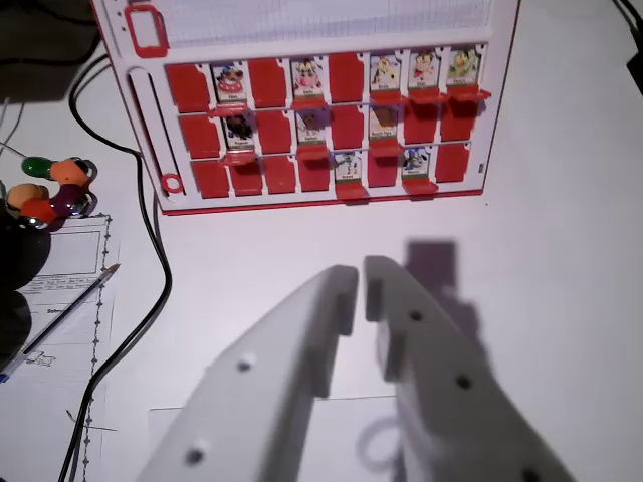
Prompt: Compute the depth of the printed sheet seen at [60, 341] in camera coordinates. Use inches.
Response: 12.6 in.

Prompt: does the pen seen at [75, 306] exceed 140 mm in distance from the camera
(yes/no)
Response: Yes.

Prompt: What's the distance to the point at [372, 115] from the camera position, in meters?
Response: 0.299 m.

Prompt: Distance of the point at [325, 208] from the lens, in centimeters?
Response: 34.6 cm.

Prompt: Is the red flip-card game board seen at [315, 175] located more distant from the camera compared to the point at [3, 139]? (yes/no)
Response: No.

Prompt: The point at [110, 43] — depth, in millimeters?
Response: 266 mm.

